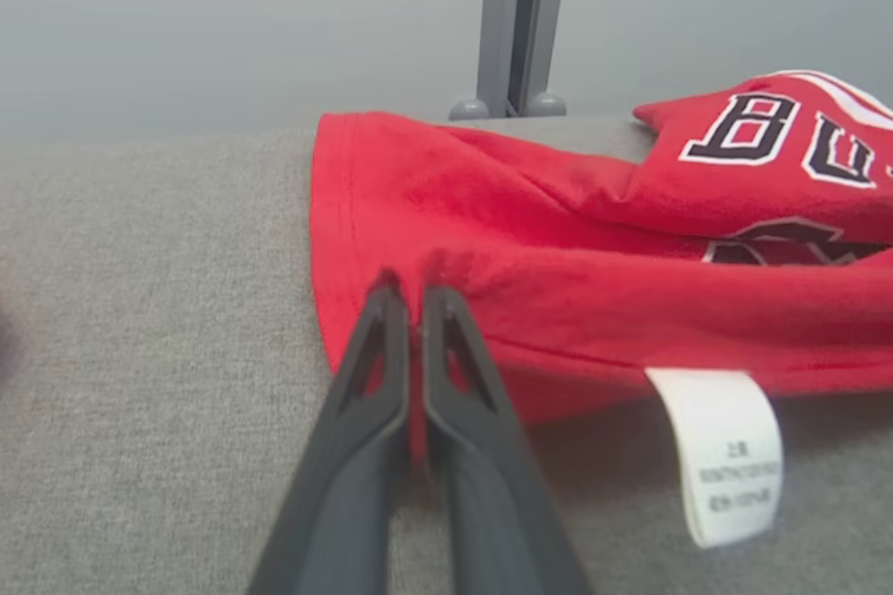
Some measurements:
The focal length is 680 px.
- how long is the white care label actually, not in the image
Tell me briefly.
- The longest measurement of the white care label is around 3.1 cm.
